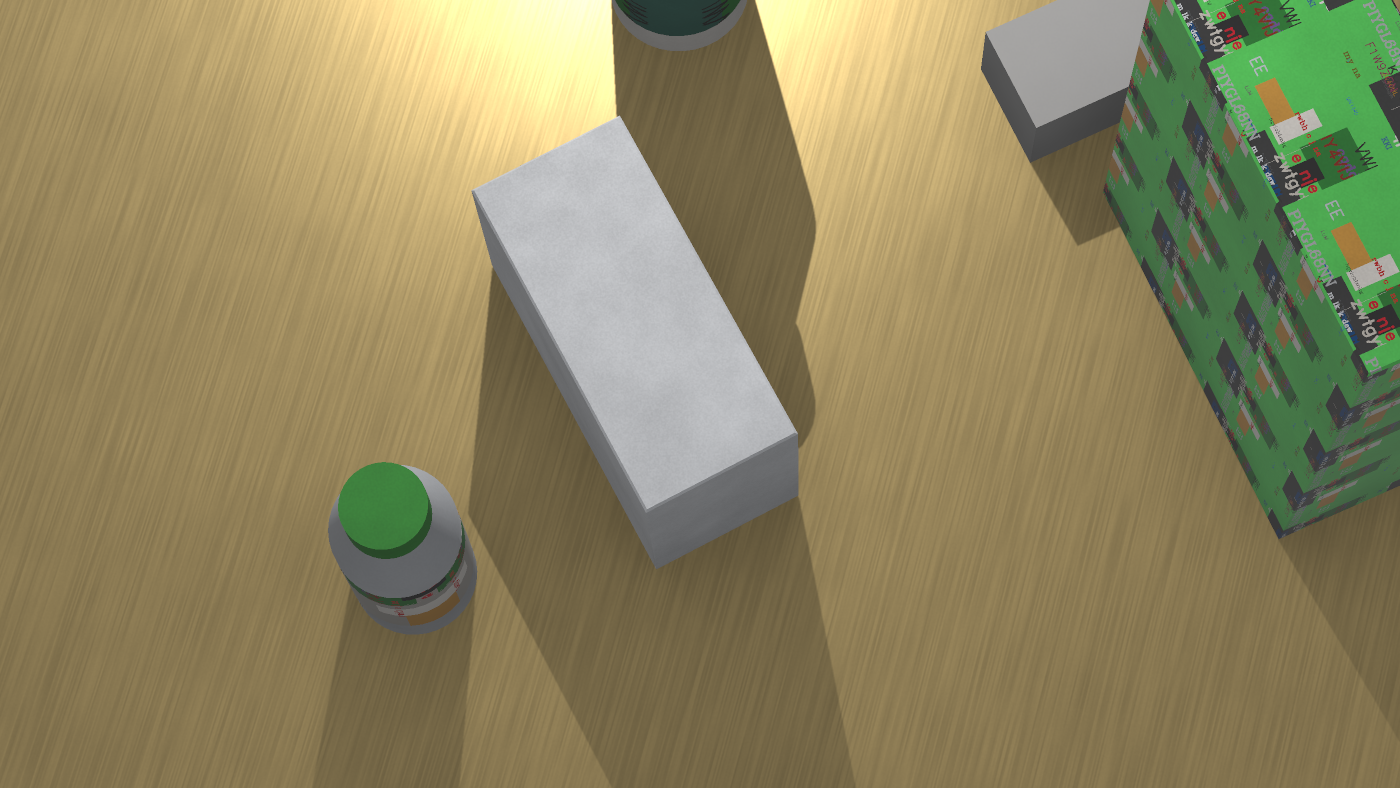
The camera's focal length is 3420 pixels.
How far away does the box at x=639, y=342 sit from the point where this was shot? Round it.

Depth: 1.2 m.

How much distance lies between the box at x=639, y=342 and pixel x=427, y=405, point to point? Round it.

I'd say 0.1 m.

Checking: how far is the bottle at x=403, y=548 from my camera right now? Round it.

I'd estimate 1.1 m.

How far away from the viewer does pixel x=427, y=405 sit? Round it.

Around 1.2 m.

